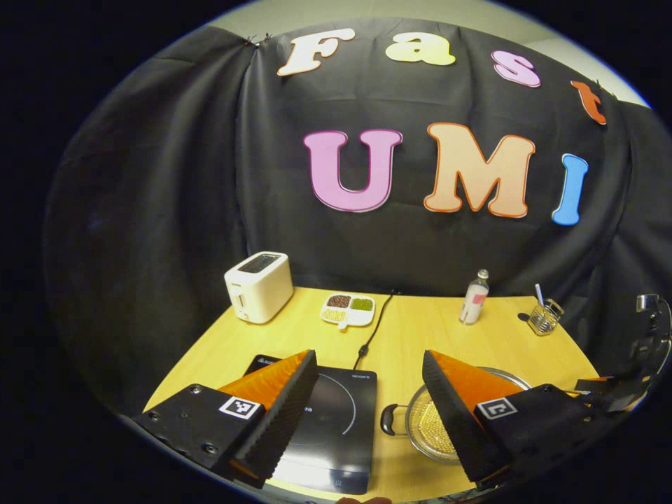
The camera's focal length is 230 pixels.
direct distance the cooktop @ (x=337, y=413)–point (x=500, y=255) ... 70 centimeters
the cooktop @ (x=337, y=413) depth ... 29 centimeters
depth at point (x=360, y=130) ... 57 centimeters
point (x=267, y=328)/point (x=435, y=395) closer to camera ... point (x=435, y=395)
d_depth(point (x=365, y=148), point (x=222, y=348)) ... 9 centimeters
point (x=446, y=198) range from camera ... 58 centimeters
